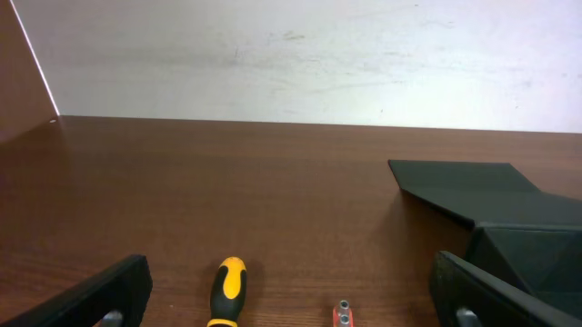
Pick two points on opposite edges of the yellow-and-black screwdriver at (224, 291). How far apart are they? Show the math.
Real size ≈ 2.7 cm
Opposite edges: (212, 290), (244, 294)
Apparent size = √((244 − 212)² + (294 − 290)²) = 32 px
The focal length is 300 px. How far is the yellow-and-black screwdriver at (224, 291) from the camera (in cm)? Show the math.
Depth = focal length × real size ÷ apparent size = 300 × 2.7 ÷ 32 = 25.3 cm
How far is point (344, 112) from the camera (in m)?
0.611
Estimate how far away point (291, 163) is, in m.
0.485
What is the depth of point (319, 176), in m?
0.454
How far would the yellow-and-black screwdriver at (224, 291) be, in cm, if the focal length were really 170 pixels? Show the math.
Depth = focal length × real size ÷ apparent size = 170 × 2.7 ÷ 32 = 14.3 cm
